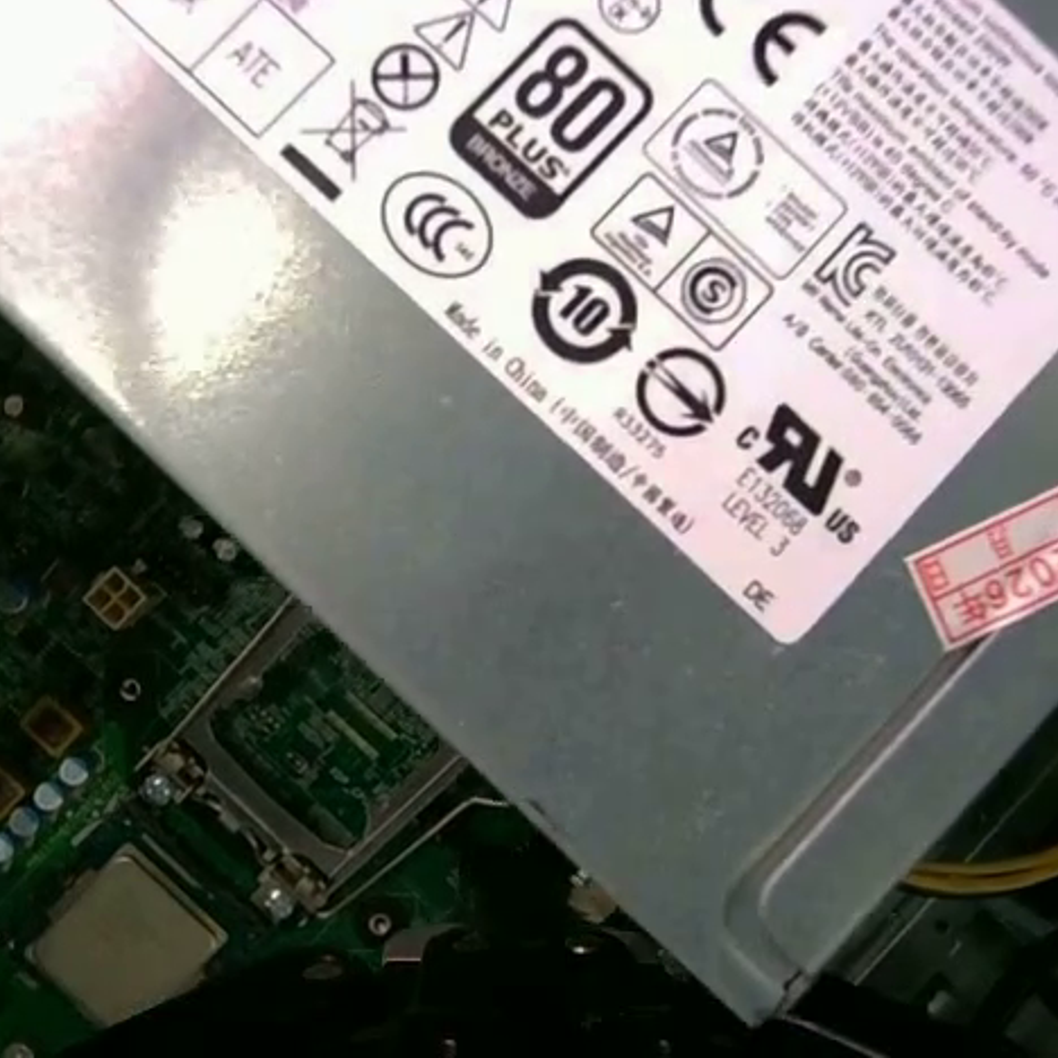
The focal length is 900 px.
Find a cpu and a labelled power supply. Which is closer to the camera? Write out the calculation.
Cpu: pixel (123, 934), depth ≈ 19.0 cm
Labelled power supply: pixel (525, 426), depth ≈ 5.8 cm
Depths: 5.8 < 19.0
Closer: labelled power supply
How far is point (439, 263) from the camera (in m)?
0.06
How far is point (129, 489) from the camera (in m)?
0.20
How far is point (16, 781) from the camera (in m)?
0.19
